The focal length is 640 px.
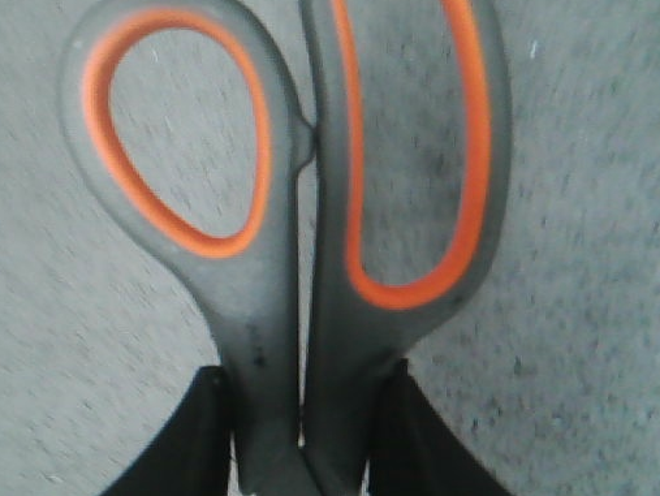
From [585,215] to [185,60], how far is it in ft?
0.688

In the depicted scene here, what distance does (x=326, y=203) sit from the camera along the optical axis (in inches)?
4.19

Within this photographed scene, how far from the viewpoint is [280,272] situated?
0.107m

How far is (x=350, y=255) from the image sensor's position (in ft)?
0.350

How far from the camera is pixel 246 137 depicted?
1.056 feet

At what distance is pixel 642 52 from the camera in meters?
0.253

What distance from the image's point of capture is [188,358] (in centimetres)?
34.3

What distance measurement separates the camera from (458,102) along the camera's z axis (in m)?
0.280

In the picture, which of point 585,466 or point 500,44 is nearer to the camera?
point 500,44

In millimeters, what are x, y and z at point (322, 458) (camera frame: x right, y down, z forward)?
(-1, 37, 112)

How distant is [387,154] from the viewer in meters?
0.294

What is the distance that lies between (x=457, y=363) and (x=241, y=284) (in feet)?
0.647

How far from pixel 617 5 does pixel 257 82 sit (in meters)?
0.207

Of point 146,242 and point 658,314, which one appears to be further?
point 658,314

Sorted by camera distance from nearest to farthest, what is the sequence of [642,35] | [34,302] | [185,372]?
[642,35]
[185,372]
[34,302]

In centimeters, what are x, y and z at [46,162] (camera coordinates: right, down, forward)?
(-16.8, -5.1, 37.5)

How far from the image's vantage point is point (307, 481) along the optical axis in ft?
0.373

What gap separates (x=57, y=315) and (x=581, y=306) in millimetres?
286

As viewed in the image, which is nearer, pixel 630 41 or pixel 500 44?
pixel 500 44

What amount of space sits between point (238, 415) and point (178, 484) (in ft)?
0.109

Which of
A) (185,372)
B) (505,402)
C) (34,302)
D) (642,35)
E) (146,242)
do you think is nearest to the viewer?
(146,242)

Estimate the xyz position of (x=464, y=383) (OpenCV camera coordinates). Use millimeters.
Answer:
(58, 59, 284)
